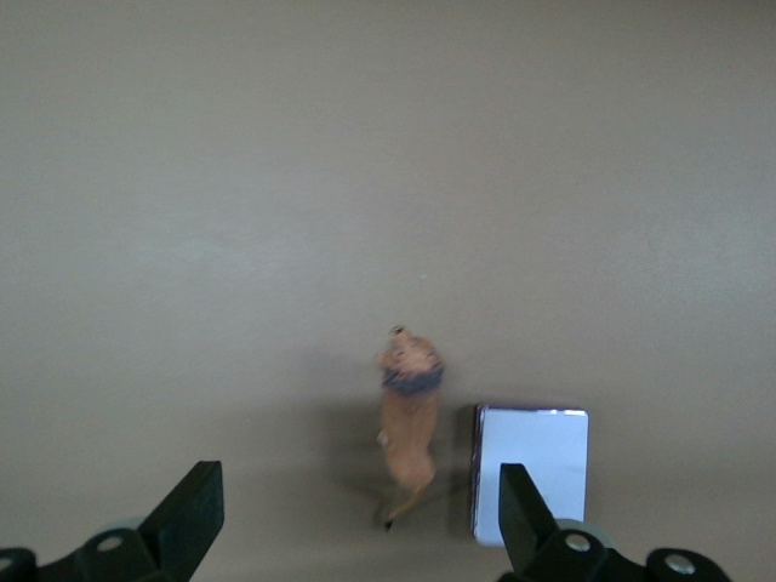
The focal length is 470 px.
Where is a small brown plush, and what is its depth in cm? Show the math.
Position in the image: (414, 366)
Edges: (382, 427), (434, 427)
Size in the image = 434 - 382 = 52 px
Real size ~ 3.3 cm
Depth = focal length * real size / size in the image = 470 * 3.3 / 52 = 29.8 cm
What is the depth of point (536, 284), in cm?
32.7
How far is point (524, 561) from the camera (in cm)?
11.7
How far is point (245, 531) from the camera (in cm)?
29.5
